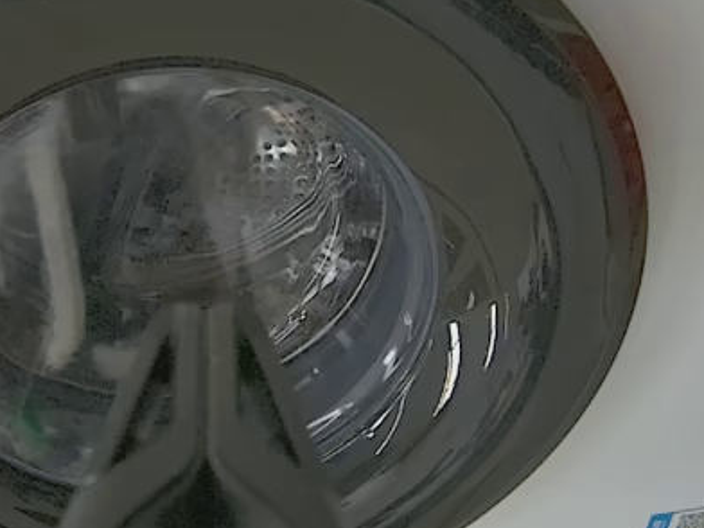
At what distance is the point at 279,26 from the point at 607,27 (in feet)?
0.579

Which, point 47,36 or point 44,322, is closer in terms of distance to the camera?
point 47,36

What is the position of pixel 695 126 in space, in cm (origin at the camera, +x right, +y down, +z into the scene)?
(18.4, -7.5, 51.5)

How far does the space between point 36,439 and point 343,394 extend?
0.206 m

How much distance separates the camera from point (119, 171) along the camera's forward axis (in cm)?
48.7

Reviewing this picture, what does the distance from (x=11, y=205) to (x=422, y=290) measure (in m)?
0.245

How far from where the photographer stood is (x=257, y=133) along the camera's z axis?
0.495 metres

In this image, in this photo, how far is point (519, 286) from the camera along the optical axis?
515 mm

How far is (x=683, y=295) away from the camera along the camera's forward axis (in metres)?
0.586

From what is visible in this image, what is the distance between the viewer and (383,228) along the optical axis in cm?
53.3

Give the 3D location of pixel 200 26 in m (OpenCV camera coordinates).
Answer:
(-0.069, -0.108, 0.390)

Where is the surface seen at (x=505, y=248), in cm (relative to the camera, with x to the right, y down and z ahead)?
(8.1, -0.9, 50.1)

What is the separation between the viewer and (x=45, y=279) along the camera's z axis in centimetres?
51.2

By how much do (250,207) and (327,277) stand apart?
73mm

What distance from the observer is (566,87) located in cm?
44.6

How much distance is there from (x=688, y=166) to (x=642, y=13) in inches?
4.02

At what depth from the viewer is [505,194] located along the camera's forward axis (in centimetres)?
47.9

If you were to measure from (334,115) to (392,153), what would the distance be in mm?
38

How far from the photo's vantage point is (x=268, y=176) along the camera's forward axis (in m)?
0.517
